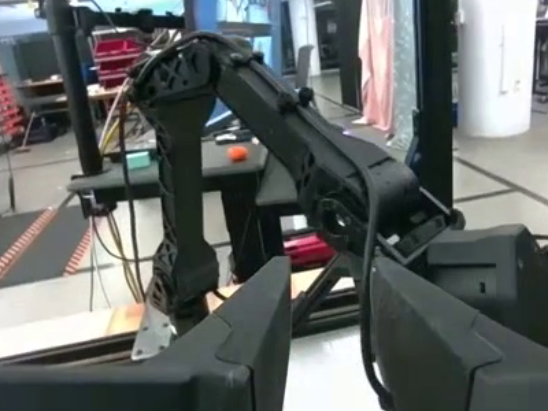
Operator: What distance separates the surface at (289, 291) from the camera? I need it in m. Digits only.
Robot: 0.088
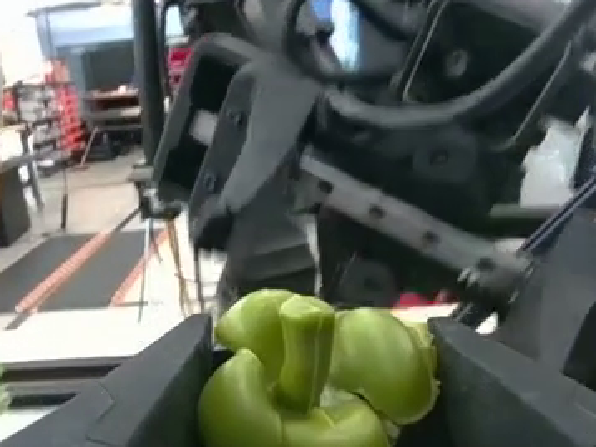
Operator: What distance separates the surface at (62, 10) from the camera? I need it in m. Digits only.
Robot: 4.902
